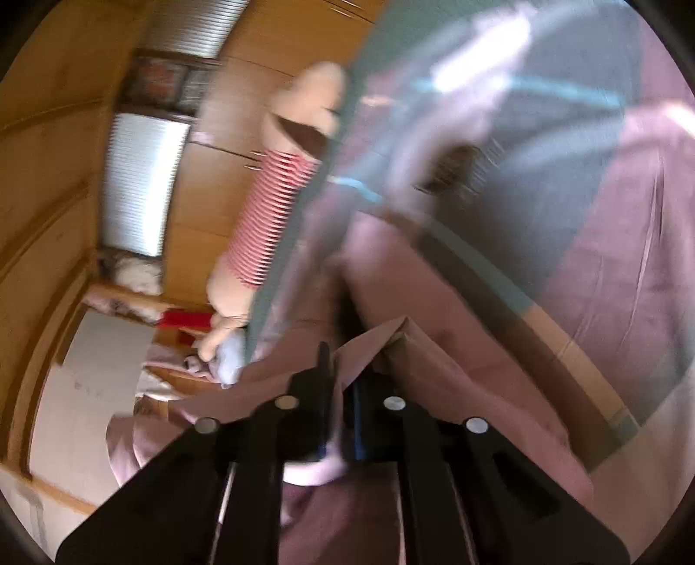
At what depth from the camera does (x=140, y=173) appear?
0.869 m

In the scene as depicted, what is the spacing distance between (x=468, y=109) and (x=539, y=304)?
214mm

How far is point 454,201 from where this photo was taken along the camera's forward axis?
228 millimetres

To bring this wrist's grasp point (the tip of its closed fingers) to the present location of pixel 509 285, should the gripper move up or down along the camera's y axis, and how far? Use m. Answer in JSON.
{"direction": "up", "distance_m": 0.035}

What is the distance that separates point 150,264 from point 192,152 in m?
0.665

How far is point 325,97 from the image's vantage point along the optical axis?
637mm

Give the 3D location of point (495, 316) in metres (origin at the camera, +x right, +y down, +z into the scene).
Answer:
(0.109, 0.024, 0.172)

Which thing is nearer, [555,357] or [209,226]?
[555,357]

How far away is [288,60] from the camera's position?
28.61 inches

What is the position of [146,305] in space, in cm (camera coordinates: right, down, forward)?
(-109.2, 12.1, 117.8)

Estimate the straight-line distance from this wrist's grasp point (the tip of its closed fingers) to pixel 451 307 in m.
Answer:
0.075

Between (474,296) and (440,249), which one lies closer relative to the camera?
(474,296)

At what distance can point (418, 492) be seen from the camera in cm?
4.5

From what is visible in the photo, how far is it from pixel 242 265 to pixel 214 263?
1.089ft

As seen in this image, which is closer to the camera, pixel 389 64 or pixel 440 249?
pixel 440 249

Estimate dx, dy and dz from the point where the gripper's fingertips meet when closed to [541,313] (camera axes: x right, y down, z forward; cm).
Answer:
(12.8, -1.7, 1.1)

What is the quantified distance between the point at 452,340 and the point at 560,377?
0.080 metres

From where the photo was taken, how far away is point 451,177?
0.235 metres

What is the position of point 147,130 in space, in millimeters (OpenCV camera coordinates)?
(-840, -654, 771)

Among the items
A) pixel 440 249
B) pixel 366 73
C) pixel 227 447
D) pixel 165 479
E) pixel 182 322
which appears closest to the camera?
pixel 165 479

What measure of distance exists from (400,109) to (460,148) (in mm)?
166

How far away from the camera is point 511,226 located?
6.71 inches

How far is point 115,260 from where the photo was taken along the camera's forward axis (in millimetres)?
1046

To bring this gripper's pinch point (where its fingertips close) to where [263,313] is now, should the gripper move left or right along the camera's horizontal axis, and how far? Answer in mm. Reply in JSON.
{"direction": "left", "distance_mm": 259}

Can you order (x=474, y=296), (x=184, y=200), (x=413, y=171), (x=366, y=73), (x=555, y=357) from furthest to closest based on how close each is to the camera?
(x=184, y=200) → (x=366, y=73) → (x=413, y=171) → (x=474, y=296) → (x=555, y=357)

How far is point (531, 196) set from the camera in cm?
15.6

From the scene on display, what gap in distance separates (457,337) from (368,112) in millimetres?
454
